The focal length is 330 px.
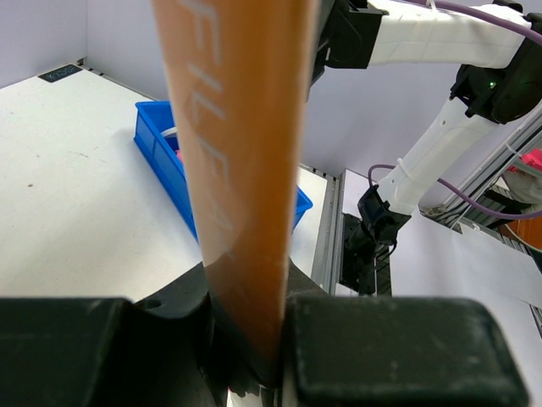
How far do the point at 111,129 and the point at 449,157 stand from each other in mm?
631

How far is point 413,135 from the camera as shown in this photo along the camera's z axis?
811 millimetres

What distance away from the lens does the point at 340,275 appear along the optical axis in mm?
618

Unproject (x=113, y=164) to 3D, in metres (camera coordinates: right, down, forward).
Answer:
(-0.282, -0.080, 0.618)

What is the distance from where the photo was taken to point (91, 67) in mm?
880

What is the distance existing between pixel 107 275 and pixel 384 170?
0.718m

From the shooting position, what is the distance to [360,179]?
2.948 feet

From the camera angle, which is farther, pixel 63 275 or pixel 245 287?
pixel 63 275

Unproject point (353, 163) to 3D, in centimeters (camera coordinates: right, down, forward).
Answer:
(23.8, -11.7, 89.0)

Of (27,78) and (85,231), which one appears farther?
(27,78)

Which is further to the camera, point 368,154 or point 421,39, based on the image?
point 368,154

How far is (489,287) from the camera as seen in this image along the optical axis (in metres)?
0.774

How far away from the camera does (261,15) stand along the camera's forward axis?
3.7 cm

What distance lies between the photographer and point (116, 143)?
66.2 centimetres

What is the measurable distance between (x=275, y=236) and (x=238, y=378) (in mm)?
56

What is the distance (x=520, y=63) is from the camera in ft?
1.252

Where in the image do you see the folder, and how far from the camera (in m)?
(246, 127), 0.045 m

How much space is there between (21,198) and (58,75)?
401 millimetres
